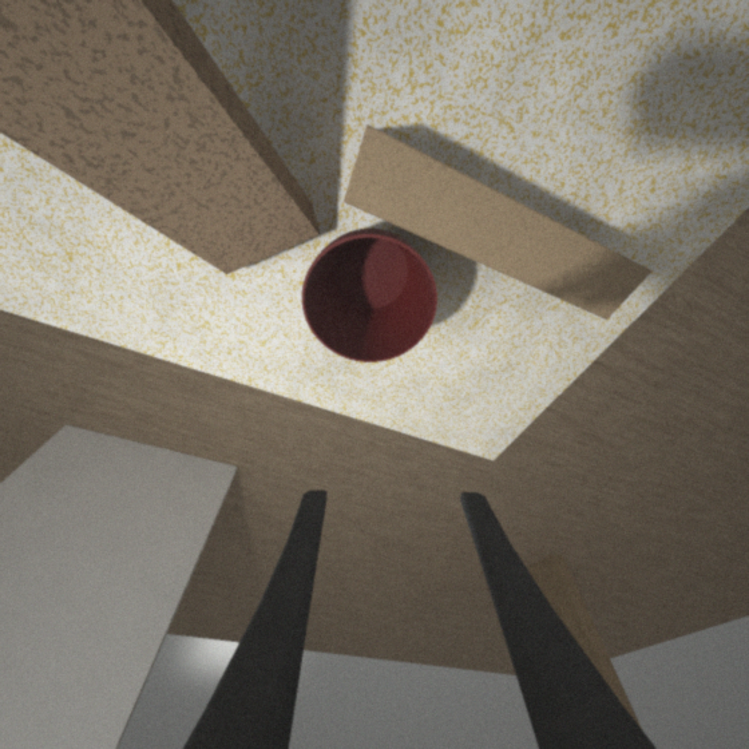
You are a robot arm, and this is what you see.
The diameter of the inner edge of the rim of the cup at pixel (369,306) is 86 mm.
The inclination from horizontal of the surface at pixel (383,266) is 0°.
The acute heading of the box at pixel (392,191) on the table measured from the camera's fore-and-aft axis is 68°.
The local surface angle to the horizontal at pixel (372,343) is 83°.
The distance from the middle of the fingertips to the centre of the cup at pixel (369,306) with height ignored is 12 mm.
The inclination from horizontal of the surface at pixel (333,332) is 83°.
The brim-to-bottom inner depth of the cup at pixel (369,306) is 66 mm.
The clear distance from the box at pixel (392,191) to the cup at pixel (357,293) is 6 mm.
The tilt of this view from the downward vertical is 36°.
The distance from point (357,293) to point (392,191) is 103 mm.
